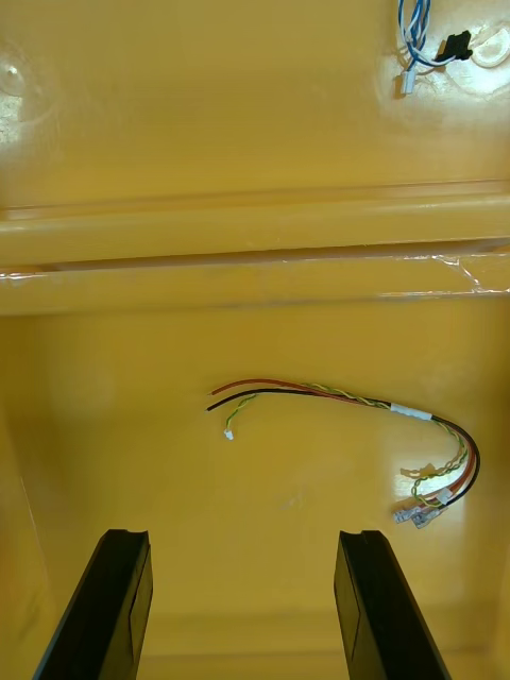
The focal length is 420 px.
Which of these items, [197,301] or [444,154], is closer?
[197,301]

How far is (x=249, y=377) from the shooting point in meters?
0.23

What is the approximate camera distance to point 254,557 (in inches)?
10.51

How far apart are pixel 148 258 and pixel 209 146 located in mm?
78

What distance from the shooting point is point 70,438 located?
0.24 m

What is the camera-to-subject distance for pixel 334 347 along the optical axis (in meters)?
0.22

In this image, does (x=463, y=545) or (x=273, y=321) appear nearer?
(x=273, y=321)

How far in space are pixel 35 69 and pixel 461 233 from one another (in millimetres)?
188

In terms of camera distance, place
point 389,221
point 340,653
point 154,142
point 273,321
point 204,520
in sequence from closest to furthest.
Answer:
point 389,221
point 154,142
point 273,321
point 204,520
point 340,653

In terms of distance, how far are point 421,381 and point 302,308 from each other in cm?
7.9

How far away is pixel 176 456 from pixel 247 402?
0.175 ft

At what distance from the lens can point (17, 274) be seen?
14.5 cm

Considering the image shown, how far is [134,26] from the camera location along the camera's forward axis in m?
0.18

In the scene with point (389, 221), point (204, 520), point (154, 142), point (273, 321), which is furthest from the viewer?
point (204, 520)

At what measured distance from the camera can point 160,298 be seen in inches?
5.83

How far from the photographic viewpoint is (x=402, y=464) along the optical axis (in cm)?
24.6

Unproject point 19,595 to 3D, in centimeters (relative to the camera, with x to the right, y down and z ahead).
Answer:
(-13.4, 15.2, 24.5)

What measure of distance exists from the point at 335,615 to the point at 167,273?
26.6 cm

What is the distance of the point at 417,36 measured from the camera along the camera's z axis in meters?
0.18

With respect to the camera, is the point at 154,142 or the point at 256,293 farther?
the point at 154,142

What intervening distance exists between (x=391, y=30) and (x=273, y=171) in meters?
0.07

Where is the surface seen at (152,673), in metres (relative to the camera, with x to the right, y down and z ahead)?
(-0.066, 0.235, 0.292)

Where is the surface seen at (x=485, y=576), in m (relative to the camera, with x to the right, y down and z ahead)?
(0.158, 0.157, 0.274)
